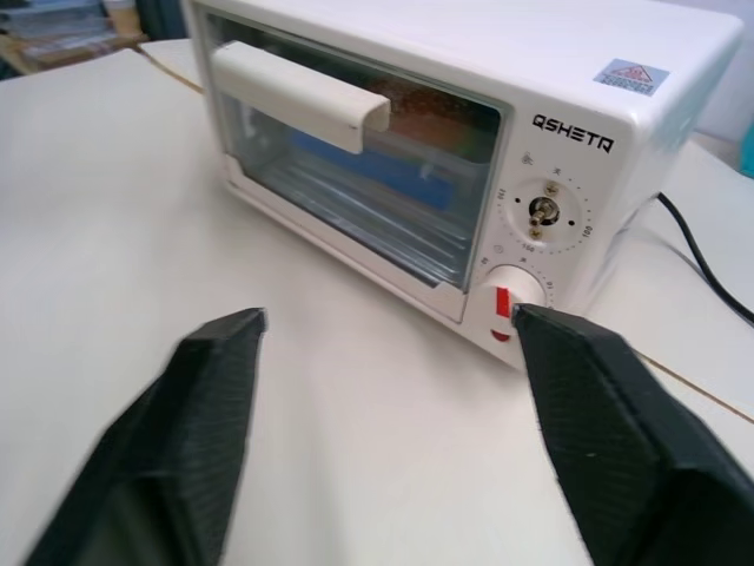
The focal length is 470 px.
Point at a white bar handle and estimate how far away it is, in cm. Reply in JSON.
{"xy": [301, 97], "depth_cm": 24.6}
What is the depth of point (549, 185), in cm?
21.2
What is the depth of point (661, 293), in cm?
35.8
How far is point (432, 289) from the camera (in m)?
0.308
